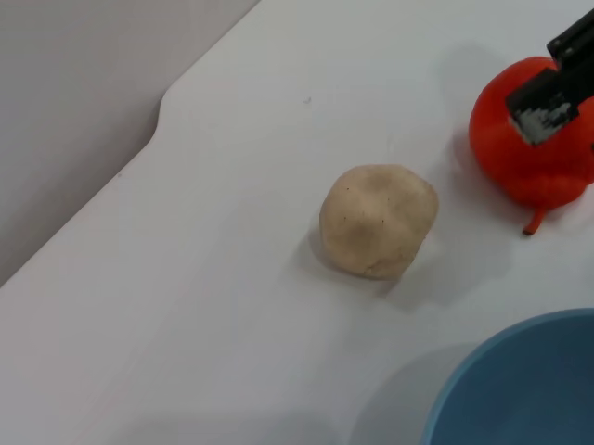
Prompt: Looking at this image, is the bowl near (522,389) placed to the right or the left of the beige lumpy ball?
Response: right

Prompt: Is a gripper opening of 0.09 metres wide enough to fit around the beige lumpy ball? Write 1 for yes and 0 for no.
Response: 1

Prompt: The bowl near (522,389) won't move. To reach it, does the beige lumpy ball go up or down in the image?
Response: down

